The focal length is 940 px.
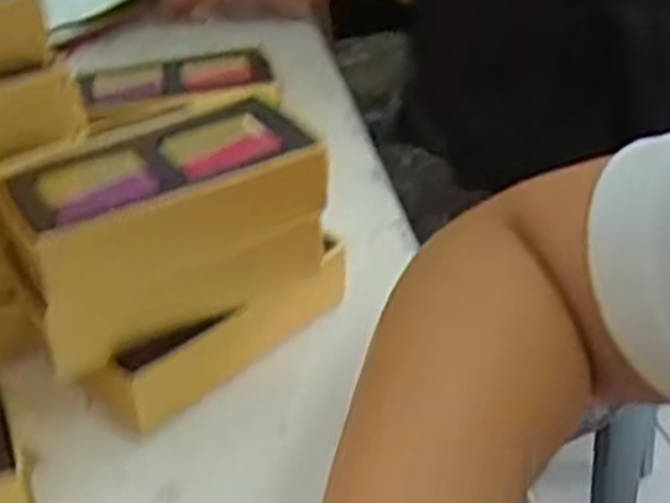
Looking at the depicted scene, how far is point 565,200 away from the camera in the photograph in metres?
0.319

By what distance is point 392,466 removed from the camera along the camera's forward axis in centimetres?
27.8

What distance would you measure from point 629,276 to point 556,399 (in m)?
0.041

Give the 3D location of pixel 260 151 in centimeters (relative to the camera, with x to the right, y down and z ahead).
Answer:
(-2.9, -3.8, 35.6)

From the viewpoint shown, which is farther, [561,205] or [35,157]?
[35,157]

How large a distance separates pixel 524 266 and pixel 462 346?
3.2cm

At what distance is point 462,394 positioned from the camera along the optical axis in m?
0.286

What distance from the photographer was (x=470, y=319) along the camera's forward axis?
299mm

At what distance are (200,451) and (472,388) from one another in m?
0.124

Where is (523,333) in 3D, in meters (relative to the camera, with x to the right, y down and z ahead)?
(0.056, 0.024, 0.289)

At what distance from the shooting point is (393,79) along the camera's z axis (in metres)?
0.877

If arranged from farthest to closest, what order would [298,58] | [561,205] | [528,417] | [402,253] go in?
[298,58]
[402,253]
[561,205]
[528,417]

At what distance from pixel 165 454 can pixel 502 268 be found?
148mm

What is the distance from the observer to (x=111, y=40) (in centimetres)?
66.4

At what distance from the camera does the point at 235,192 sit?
1.099 ft

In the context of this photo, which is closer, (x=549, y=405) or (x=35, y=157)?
(x=549, y=405)

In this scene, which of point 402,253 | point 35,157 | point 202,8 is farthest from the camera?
point 202,8

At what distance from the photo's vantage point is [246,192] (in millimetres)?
339

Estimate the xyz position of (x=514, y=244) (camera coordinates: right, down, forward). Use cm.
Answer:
(5.7, -0.3, 30.7)

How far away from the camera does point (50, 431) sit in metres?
0.365

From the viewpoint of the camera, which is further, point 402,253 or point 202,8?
point 202,8

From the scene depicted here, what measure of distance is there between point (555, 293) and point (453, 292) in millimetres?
33

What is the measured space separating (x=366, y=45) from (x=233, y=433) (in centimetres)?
54.0
